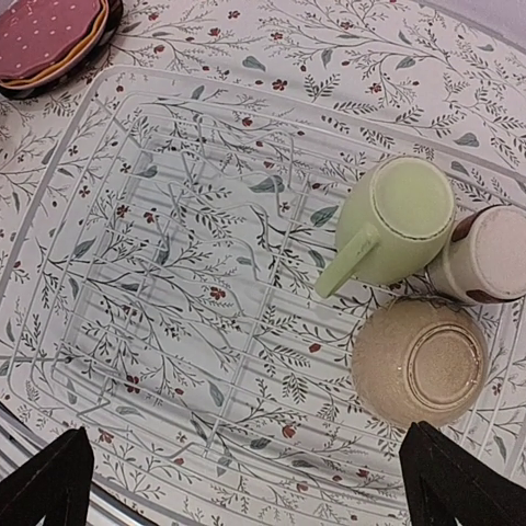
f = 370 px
alignment offset from the tool axis to the pale green cup @ (397,216): Right: 9.1 centimeters, up: 2.3 centimeters.
required lateral move for the dish rack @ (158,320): Left.
depth reading for the small white cup @ (489,263): 20.7 centimeters.
the small white cup @ (489,263) lateral position vs fingertips: Right: 16.1 centimeters.
left/right shift for the tan bowl @ (419,351): Right: 11.8 centimeters.
the dish rack approach depth from fingertips: 22.8 centimeters.
